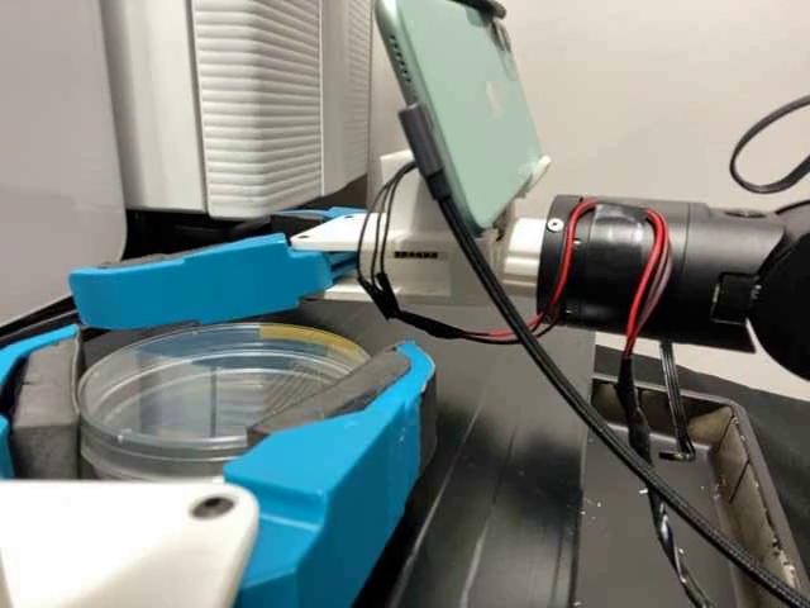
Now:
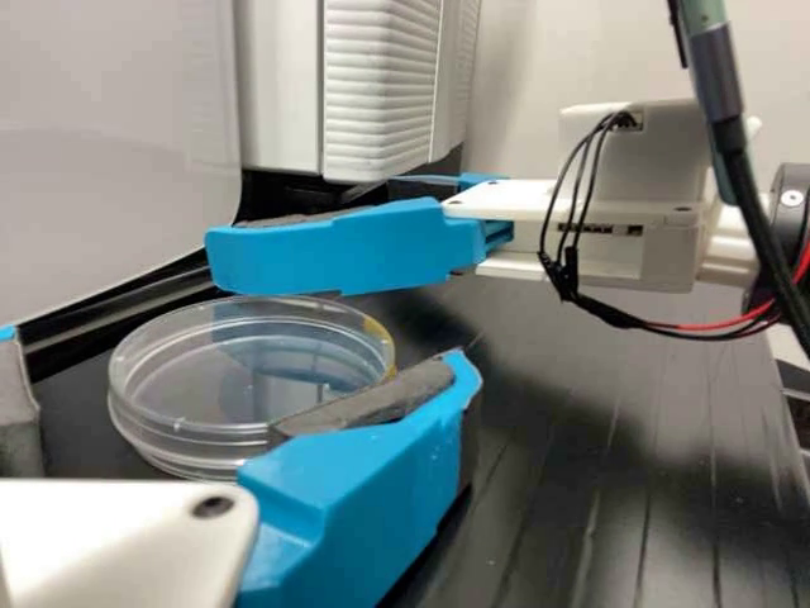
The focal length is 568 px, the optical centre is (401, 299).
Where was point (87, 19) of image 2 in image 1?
out of view
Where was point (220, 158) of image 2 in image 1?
[103, 201]
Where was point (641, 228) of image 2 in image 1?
[447, 253]
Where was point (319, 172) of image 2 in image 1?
[206, 211]
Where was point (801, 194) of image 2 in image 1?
[561, 221]
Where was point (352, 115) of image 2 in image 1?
[232, 158]
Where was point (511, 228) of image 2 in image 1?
[355, 257]
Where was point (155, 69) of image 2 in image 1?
[28, 123]
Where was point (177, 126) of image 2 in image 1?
[54, 174]
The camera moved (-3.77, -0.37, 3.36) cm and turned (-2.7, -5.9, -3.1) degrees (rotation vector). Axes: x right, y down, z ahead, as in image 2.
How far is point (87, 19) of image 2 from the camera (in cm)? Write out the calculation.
Match in image 1: out of view, so can't triangulate
Depth by eye ≈ 23.2 cm
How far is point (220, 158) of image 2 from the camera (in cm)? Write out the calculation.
Match in image 1: (103, 201)
Lens distortion: small
Without the rotation = (103, 201) rotated by (2.7, 5.9, 3.1) degrees = (178, 164)
Disparity in x = 178 - 220 = -42 px
Pixels from centre = 178 - 401 = -223 px
Depth = (focal length × move right - pixels from centre × move ahead) / disparity = (568 × (-3.77) - (-223) × 3.36) / (-42) = (-2141.36 - (-749.28)) / (-42) = -1392.08 / (-42) = 33.1 cm
